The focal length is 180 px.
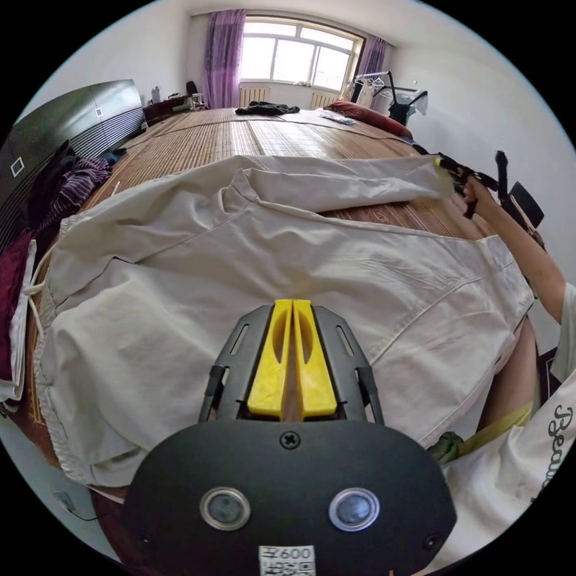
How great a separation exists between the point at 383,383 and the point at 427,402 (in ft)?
0.238

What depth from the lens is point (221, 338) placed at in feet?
0.519

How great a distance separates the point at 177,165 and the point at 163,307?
411mm

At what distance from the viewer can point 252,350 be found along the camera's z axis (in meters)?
0.082

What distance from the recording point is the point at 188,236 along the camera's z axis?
199 millimetres

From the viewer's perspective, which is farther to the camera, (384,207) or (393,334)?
(384,207)

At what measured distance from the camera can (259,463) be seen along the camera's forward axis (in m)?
0.036

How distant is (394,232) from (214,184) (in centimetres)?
30.2

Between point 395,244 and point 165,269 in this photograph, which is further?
point 395,244

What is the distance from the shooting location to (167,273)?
181 mm

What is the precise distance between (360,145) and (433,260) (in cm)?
63.1

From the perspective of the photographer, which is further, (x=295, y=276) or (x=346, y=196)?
(x=346, y=196)

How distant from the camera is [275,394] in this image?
6.3cm

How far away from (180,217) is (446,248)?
1.559 ft

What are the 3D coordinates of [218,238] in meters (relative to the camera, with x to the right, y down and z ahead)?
(-0.083, -0.060, 0.204)

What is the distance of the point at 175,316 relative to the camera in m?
0.153

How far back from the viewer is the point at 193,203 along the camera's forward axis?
0.219 metres

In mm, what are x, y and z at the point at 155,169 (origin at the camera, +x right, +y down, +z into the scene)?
(-339, -312, 340)

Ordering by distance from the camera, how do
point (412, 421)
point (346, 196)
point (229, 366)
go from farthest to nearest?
point (346, 196), point (412, 421), point (229, 366)

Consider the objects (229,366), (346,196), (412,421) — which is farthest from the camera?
(346,196)

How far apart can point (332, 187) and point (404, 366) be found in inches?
11.63

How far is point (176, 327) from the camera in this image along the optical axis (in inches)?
5.54

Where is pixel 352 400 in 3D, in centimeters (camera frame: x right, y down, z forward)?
(2.5, 4.3, 6.0)
